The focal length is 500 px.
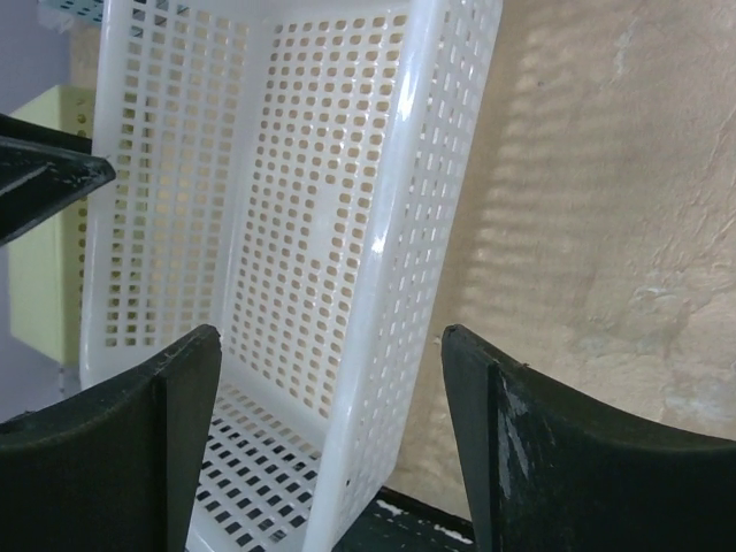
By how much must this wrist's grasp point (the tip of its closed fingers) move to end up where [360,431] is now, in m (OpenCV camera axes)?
(0.008, 0.043, 0.046)

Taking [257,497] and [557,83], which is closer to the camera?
[557,83]

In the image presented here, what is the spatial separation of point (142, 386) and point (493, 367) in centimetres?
7.1

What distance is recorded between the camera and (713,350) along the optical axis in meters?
0.20

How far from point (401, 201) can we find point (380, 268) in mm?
24

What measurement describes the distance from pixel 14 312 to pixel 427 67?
1.977 ft

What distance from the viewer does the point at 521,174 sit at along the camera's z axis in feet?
0.80

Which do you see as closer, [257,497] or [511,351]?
[511,351]

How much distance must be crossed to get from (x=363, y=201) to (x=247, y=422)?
179mm

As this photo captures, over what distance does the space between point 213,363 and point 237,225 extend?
0.28 metres

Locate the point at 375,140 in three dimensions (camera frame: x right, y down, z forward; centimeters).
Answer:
(0.4, -8.1, 30.3)

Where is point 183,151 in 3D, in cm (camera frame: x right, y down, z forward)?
(-13.5, -9.1, 35.8)

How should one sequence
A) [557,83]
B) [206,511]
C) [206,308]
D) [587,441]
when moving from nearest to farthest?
1. [587,441]
2. [557,83]
3. [206,511]
4. [206,308]

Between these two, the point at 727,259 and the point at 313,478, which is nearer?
the point at 727,259

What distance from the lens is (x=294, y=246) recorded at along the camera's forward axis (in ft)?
1.16

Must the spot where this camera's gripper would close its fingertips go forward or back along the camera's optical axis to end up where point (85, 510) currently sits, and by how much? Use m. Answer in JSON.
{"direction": "back", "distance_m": 0.081}

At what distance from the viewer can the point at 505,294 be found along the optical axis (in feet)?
0.83

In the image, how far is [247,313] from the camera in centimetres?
39.6

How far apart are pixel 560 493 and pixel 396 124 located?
0.397ft

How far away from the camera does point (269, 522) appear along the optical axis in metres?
0.27

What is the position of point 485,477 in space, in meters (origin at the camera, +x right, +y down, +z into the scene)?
(0.026, 0.045, 0.111)

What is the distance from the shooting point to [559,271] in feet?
0.77

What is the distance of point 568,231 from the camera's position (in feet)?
0.76

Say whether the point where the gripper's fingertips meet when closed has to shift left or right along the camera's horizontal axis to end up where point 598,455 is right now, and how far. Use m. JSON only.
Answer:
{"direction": "right", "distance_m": 0.040}

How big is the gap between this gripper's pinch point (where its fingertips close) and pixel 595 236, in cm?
13.7

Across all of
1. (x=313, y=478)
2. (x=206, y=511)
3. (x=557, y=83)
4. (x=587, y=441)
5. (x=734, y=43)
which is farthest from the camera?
(x=313, y=478)

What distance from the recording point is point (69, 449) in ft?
0.21
